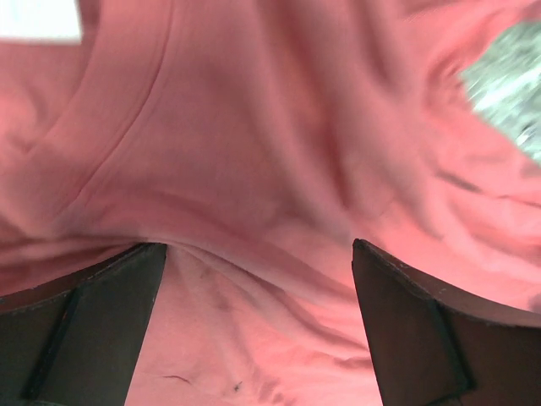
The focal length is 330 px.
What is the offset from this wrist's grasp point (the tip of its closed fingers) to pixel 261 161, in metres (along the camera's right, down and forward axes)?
(0.003, -0.037, -0.004)

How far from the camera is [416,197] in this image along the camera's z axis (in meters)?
0.186

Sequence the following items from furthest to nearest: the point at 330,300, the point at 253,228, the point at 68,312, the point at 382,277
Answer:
the point at 330,300 > the point at 253,228 > the point at 382,277 > the point at 68,312

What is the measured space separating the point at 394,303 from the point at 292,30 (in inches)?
4.02

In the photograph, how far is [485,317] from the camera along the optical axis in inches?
2.51

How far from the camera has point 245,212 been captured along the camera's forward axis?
6.12 inches

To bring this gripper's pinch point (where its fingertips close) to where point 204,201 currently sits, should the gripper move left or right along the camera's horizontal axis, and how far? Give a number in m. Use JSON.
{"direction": "left", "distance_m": 0.023}

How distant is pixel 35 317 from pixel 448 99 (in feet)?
0.606

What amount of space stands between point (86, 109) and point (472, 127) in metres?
0.189

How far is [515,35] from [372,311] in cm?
15.9

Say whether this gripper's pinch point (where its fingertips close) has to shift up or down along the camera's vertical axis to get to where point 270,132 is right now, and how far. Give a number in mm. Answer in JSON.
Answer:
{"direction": "up", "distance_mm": 48}

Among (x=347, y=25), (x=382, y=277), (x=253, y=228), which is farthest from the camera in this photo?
(x=253, y=228)

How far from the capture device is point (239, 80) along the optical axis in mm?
123

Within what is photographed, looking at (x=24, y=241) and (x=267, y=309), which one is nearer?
(x=24, y=241)

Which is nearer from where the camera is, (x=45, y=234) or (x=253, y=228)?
(x=45, y=234)

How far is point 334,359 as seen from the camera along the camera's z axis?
212mm

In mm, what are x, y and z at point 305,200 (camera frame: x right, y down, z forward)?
(18, -2, 161)

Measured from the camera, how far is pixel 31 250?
0.128 meters

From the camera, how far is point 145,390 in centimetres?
17.2

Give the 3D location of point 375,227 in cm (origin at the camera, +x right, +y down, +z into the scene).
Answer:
(6.0, 1.2, 18.8)

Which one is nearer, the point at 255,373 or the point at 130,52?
the point at 130,52

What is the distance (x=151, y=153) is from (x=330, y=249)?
0.339ft

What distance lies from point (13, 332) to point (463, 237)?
0.774ft

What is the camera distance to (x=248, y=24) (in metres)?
0.115

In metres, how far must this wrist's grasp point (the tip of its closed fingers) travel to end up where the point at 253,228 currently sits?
0.013

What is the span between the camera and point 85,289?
0.290 ft

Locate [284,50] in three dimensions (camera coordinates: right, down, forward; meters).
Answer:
(0.006, -0.060, 0.127)
